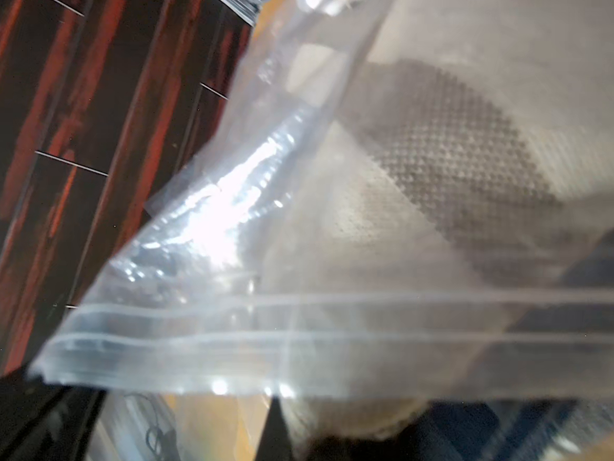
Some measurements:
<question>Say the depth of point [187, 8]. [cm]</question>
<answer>67.0 cm.</answer>
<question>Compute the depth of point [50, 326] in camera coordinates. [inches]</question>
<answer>24.1 in.</answer>
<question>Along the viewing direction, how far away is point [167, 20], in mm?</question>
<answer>650 mm.</answer>
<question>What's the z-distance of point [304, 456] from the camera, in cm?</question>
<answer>7.4 cm.</answer>
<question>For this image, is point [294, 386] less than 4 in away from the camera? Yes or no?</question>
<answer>Yes.</answer>
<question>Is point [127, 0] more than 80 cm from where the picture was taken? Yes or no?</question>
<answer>No.</answer>
